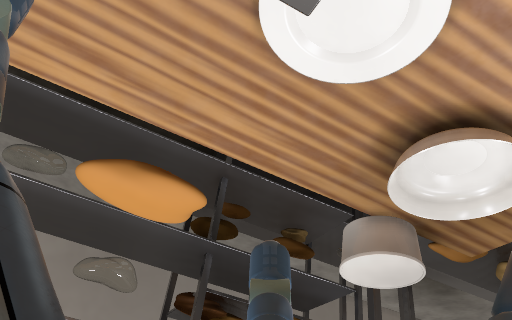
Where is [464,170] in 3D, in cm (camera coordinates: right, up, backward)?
(42.0, -2.1, -82.7)

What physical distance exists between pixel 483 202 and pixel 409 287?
1698 millimetres

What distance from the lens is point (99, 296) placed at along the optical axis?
2720 mm

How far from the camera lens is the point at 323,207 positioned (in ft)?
6.374

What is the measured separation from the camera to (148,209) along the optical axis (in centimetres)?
94.3

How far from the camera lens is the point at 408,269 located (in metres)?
0.982

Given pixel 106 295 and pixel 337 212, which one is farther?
pixel 106 295

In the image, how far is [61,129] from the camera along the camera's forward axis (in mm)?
1710

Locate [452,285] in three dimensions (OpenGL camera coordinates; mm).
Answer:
(1208, -772, -2523)

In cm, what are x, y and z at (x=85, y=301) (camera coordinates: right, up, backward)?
(-110.8, -92.0, -266.6)

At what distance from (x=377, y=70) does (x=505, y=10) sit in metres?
0.184

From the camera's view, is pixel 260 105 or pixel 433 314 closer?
pixel 260 105

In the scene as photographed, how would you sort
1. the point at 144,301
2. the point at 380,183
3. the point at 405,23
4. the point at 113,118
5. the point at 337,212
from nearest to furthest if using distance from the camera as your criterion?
the point at 405,23
the point at 380,183
the point at 113,118
the point at 337,212
the point at 144,301

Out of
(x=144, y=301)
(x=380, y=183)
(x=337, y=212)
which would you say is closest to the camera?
(x=380, y=183)

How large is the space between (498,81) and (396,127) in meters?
0.178

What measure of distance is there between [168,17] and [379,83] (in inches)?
14.12

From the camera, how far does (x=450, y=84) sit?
67.2 centimetres

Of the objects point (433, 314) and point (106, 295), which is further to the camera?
point (433, 314)

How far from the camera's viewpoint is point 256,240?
3065 millimetres

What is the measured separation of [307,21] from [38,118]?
1.435 m

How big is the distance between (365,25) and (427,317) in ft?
13.098

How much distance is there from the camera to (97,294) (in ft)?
8.926

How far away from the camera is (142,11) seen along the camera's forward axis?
24.91 inches
